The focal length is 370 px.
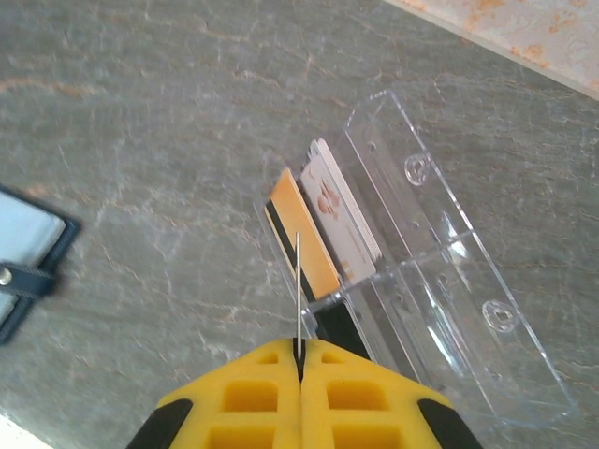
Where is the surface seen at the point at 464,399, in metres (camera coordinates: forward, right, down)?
(0.219, 0.097, 0.108)

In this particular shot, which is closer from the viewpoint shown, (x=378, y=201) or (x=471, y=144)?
(x=378, y=201)

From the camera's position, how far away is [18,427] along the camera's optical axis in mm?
252

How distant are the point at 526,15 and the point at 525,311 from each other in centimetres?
27.6

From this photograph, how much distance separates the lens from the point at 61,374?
26.3 centimetres

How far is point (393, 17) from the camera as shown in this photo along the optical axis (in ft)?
1.21

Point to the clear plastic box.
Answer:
(450, 282)

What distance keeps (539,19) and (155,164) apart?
0.38 m

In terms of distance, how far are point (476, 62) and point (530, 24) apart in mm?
59

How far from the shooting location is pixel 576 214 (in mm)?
315

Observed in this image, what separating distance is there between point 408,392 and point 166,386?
0.25 meters

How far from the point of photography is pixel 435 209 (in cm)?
22.3

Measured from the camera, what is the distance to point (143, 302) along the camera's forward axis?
28.0cm

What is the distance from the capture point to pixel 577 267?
0.30 metres

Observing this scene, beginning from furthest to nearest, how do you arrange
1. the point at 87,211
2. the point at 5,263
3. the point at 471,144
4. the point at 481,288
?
the point at 471,144, the point at 87,211, the point at 5,263, the point at 481,288

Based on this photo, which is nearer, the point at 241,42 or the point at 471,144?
the point at 471,144

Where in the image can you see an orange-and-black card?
(304, 238)

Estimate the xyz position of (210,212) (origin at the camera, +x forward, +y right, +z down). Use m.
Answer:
(0.302, -0.077, -0.007)

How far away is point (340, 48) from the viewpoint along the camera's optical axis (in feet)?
1.17

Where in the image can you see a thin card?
[298, 282]

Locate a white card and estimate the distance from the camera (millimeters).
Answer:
(339, 219), 237 millimeters
